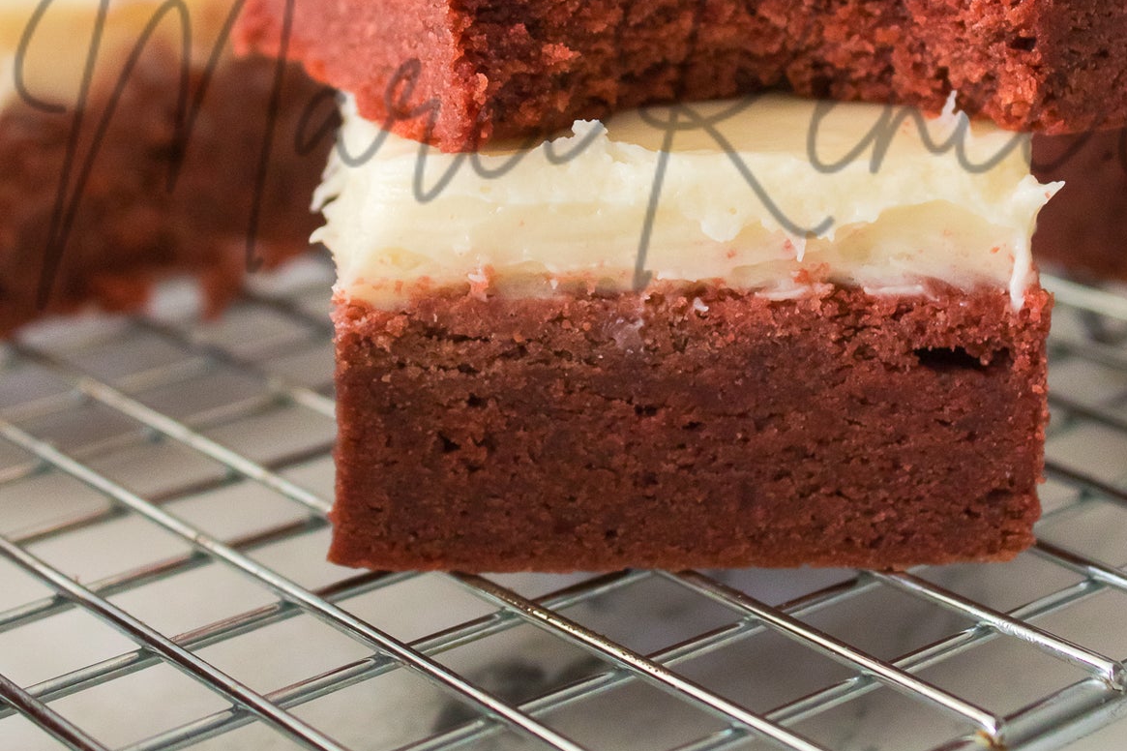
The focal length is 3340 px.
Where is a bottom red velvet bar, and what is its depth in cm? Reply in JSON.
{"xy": [693, 343], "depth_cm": 24.7}
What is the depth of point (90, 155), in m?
0.300
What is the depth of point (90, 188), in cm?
30.1
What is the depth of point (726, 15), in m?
0.257
